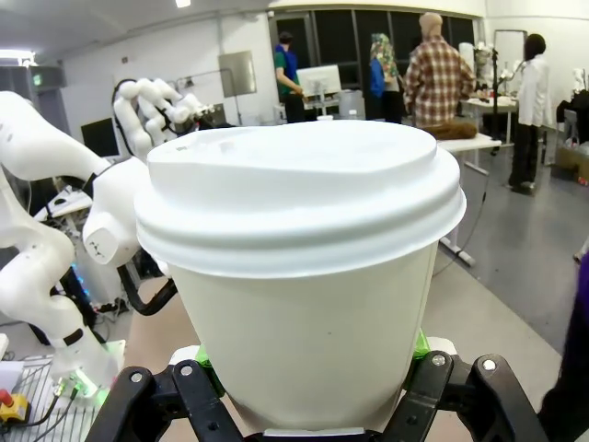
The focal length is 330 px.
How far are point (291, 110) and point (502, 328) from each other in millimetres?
3683

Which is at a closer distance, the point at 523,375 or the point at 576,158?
the point at 523,375

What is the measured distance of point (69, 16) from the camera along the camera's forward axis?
8.920 ft

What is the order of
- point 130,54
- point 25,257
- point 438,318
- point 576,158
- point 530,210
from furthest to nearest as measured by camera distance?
point 130,54 → point 576,158 → point 530,210 → point 438,318 → point 25,257

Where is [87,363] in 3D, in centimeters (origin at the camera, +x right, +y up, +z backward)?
(-50.5, -32.9, -65.9)

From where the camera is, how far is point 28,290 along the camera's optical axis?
0.517 m

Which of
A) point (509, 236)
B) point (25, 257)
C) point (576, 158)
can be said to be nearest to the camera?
point (25, 257)

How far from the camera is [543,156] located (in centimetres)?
378.7

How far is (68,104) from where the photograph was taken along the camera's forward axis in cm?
478.5

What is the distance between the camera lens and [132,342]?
26.01 inches

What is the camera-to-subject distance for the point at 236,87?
217.92 inches

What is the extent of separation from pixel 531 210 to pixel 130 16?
5601mm

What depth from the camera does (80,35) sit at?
3675 mm

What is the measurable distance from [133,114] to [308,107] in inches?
127.42

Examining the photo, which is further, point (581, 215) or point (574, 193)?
point (574, 193)

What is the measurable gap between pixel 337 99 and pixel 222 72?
6.994 ft

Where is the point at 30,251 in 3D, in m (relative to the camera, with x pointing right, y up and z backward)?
(-0.562, -0.050, -0.552)

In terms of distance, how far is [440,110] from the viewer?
6.959 feet

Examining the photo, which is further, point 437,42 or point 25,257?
point 437,42

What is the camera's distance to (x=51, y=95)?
14.052ft

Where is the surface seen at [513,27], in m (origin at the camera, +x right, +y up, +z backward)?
(4.054, 3.739, -4.434)

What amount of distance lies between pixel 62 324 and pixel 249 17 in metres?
5.968

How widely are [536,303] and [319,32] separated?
561.2cm
